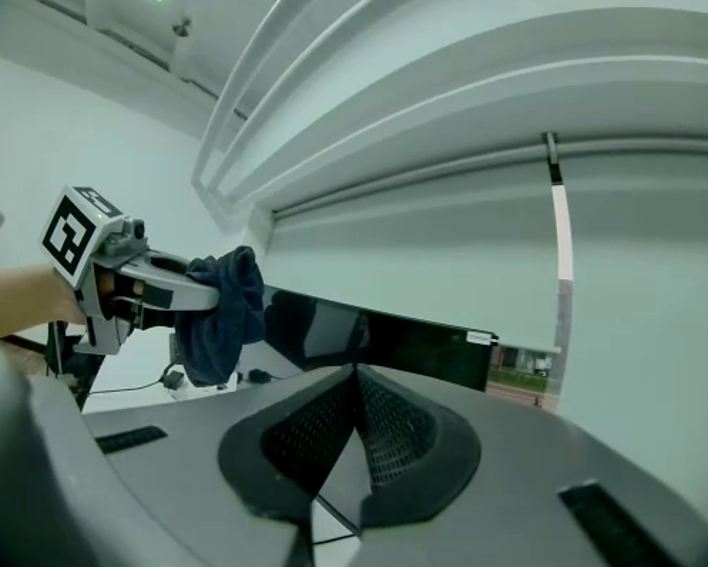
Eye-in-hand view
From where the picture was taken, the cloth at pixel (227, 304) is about 202 mm away.
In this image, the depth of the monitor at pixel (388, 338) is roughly 267 mm.
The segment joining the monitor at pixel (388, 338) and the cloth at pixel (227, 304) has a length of 189 mm.
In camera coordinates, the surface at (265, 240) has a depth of 1693 mm.
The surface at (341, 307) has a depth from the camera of 332 mm.
